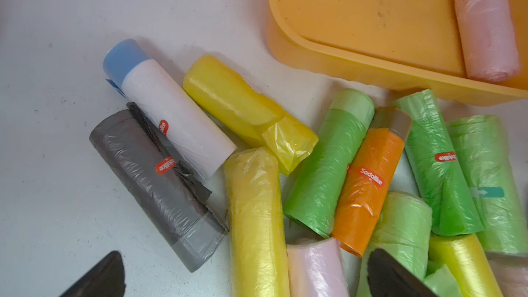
**If you walked around to the far side and faced the camera, would the white roll at (135, 72) be on your right or left relative to the pink roll at (490, 53)?**
Right

**After rotating the image 360 degrees, is the white roll at (135, 72) on the right or left of the pink roll at (490, 53)?**
Left

